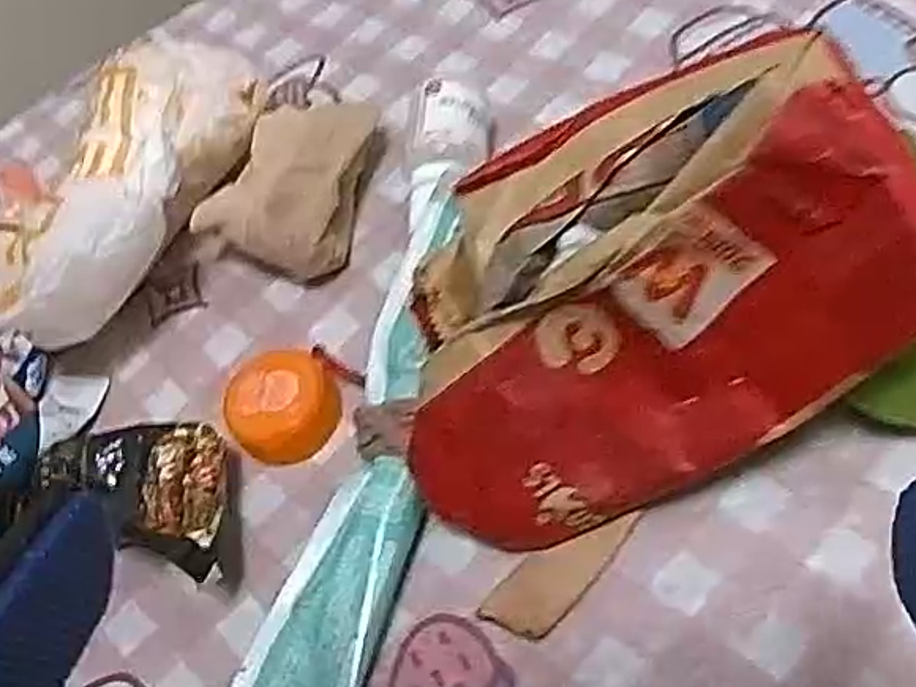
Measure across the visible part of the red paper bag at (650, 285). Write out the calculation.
True size ~ 8.6 cm
Opposite edges: (563, 119), (742, 461)
Apparent size = sqrt((742 - 563)**2 + (461 - 119)**2) = 386 px
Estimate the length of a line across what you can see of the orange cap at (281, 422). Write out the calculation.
True size ~ 3.0 cm
Opposite edges: (281, 351), (281, 465)
Apparent size = 465 - 351 = 114 px
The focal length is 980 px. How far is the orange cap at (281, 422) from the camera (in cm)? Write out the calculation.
Distance from the camera = focal length * true size / apparent size = 980 * 3.0 / 114 = 25.8 cm
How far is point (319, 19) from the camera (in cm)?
37.4
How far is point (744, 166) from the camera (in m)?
0.17
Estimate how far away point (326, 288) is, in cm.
27.7
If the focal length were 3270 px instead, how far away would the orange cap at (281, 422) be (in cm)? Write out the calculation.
Distance from the camera = focal length * true size / apparent size = 3270 * 3.0 / 114 = 86.1 cm
